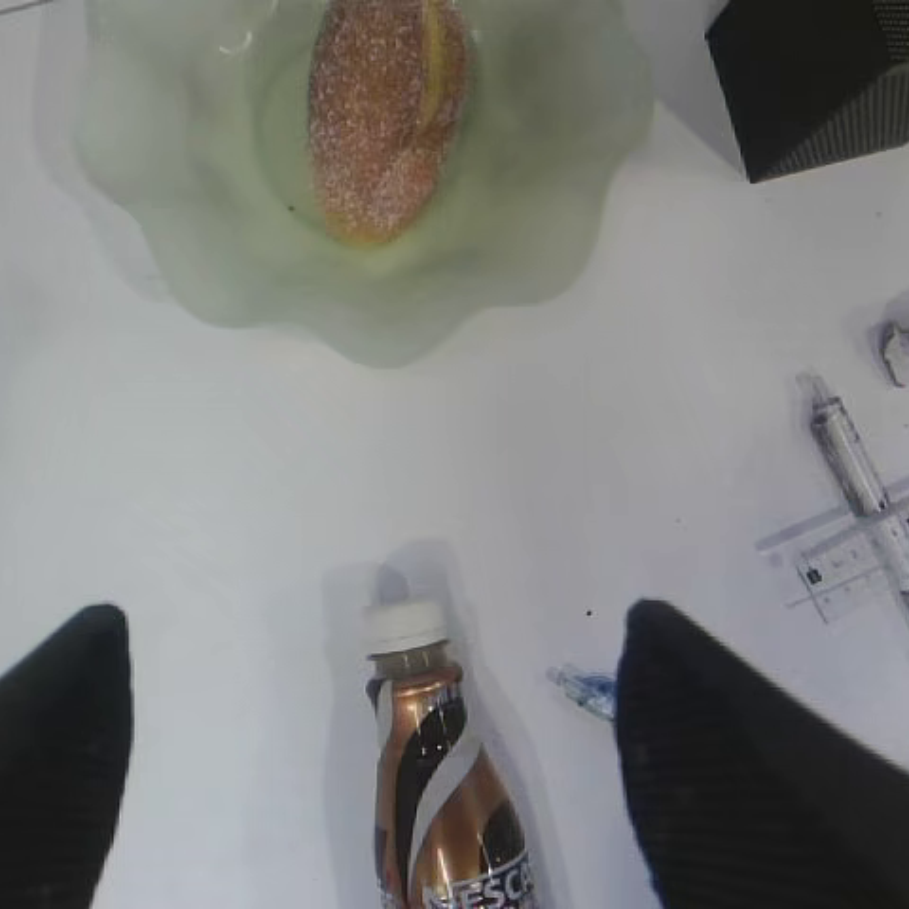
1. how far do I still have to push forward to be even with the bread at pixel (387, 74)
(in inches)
10
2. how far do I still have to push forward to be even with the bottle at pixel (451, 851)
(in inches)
6
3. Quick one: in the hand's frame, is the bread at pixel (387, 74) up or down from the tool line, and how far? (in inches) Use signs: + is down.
-3
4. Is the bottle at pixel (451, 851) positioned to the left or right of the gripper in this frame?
right
